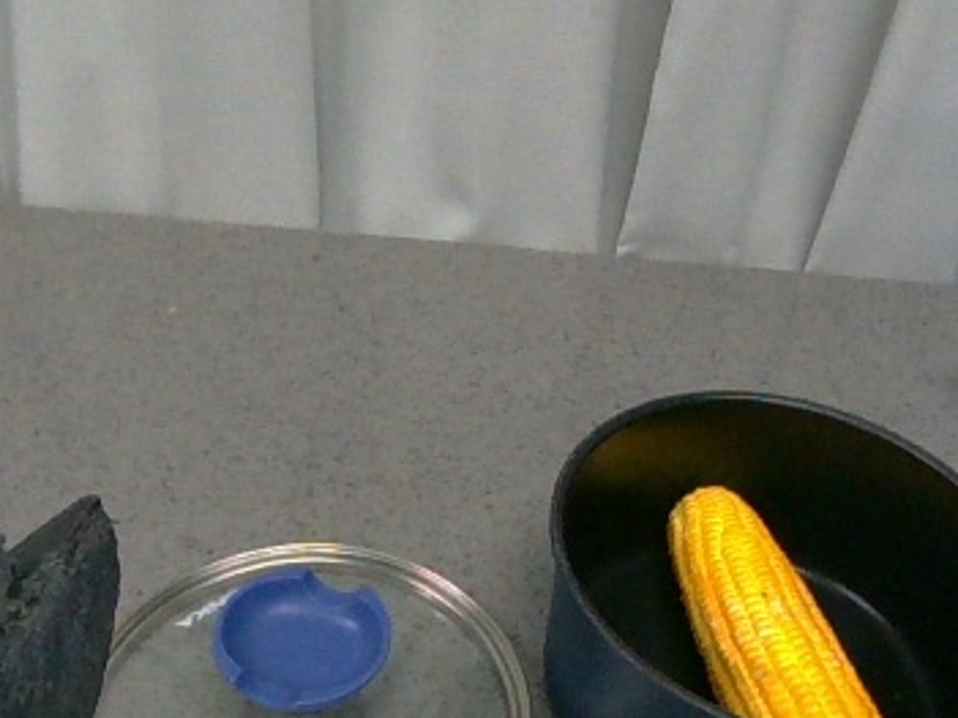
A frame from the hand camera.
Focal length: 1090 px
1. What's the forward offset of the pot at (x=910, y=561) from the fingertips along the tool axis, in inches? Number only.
9.9
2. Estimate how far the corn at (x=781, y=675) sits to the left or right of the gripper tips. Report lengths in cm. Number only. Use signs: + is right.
9.7
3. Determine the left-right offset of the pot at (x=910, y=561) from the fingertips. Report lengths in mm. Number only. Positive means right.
169
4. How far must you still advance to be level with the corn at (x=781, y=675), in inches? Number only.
7.1
